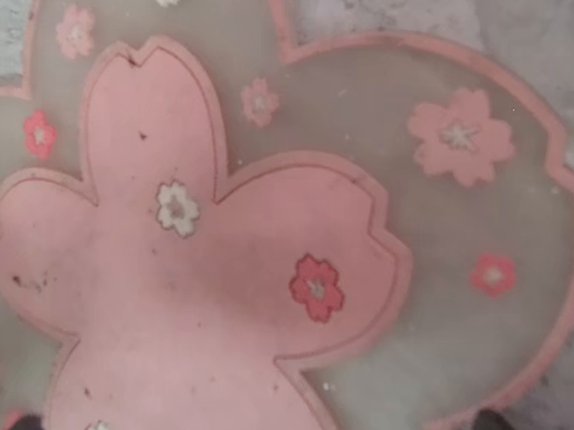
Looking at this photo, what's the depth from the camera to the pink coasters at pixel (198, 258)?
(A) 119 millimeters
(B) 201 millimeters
(A) 119 millimeters
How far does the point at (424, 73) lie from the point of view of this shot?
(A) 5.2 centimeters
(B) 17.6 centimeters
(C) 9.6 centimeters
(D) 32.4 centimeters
(C) 9.6 centimeters
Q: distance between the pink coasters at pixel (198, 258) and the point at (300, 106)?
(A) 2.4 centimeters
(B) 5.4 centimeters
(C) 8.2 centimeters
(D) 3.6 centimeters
(D) 3.6 centimeters
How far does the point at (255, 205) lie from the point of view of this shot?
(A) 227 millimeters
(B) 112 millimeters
(B) 112 millimeters
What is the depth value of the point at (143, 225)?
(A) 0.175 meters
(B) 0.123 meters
(B) 0.123 meters
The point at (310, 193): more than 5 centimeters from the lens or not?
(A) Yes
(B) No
(A) Yes
